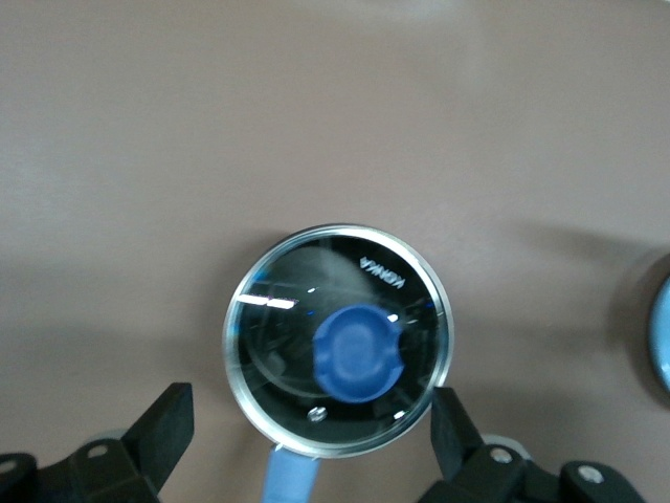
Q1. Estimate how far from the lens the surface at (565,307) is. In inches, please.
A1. Roughly 17.2 inches from the viewpoint.

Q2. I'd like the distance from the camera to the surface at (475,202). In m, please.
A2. The surface at (475,202) sits about 0.418 metres away.

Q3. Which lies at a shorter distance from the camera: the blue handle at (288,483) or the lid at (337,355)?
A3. It's the lid.

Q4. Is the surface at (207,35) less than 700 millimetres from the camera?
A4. Yes.

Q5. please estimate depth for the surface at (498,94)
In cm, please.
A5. Close to 42.5 centimetres.

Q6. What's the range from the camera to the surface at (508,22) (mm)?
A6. The depth is 429 millimetres.

